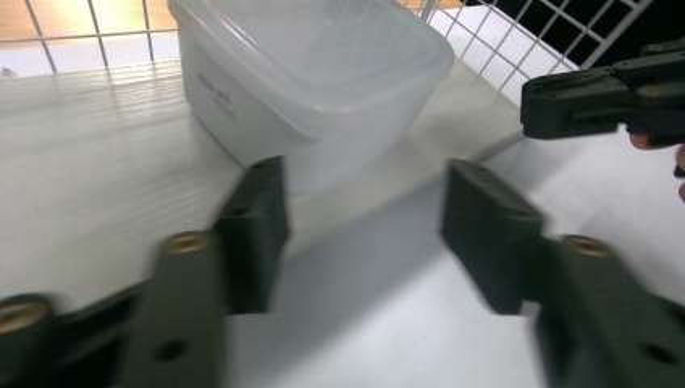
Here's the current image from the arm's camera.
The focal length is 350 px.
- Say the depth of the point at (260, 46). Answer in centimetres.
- 14.4cm
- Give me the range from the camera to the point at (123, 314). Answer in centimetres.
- 7.0cm
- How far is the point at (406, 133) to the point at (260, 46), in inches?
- 4.7in
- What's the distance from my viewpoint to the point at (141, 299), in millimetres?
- 61mm
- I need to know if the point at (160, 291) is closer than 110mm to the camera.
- Yes
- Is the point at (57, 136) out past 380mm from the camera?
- No
